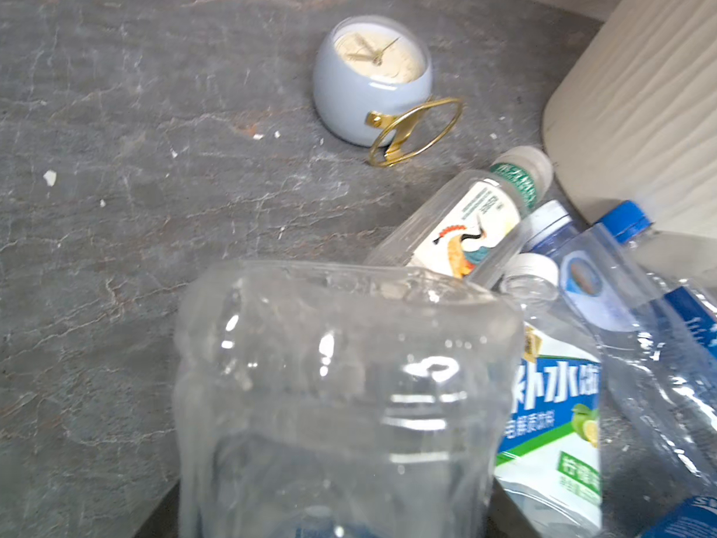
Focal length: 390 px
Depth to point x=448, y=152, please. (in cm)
Estimated at 32.4 cm.
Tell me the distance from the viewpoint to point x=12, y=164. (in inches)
It's roughly 8.7 in from the lens.
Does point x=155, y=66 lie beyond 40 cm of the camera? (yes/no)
No.
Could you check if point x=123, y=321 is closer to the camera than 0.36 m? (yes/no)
Yes.
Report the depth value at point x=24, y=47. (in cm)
25.3 cm from the camera.
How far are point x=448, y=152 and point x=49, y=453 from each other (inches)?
approx 12.3 in
